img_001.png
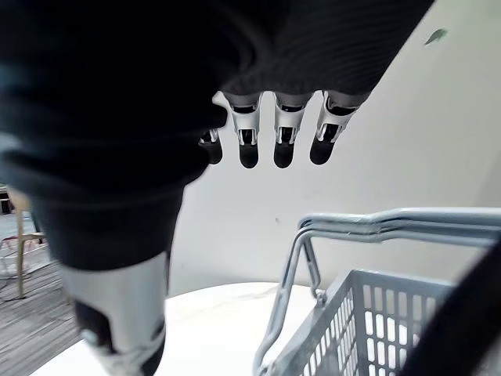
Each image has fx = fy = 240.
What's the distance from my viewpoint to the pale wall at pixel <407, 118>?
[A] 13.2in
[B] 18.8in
[B] 18.8in
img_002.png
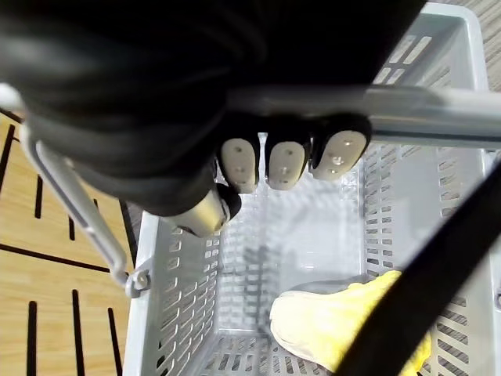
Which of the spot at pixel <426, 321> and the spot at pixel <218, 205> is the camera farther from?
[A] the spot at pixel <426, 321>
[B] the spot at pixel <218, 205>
[A] the spot at pixel <426, 321>
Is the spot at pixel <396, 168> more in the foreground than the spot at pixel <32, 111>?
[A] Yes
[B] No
[B] No
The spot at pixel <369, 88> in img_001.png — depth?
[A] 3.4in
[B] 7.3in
[A] 3.4in
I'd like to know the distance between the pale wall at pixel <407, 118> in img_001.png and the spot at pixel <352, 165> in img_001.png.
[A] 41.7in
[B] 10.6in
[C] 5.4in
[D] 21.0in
[C] 5.4in
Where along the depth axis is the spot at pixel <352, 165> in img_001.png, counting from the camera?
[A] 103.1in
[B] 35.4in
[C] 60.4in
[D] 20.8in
[D] 20.8in
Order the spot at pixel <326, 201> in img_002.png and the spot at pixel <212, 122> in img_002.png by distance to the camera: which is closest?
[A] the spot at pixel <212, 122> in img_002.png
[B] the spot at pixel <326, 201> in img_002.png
[A] the spot at pixel <212, 122> in img_002.png
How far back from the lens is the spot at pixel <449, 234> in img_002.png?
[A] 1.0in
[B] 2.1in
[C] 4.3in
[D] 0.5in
[C] 4.3in
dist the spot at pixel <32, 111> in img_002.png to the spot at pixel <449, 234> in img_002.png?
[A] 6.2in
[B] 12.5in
[A] 6.2in
